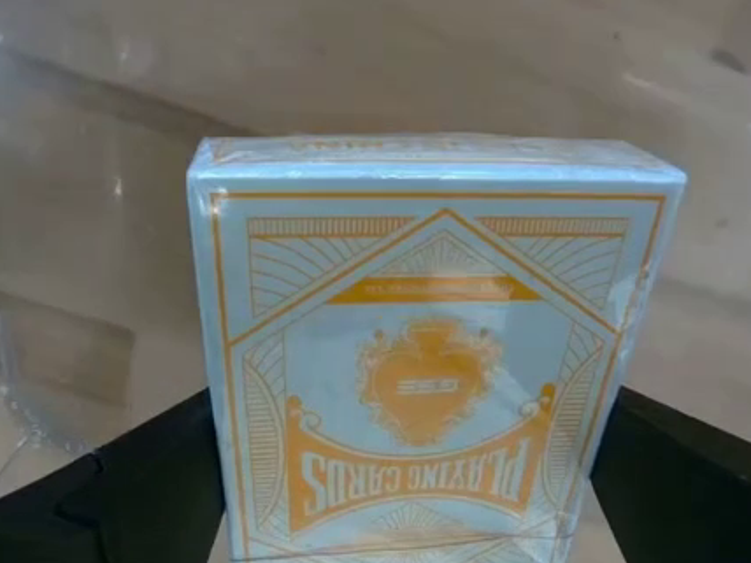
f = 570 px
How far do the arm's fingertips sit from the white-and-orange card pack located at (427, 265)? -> Around 4.1 cm, I'd say.
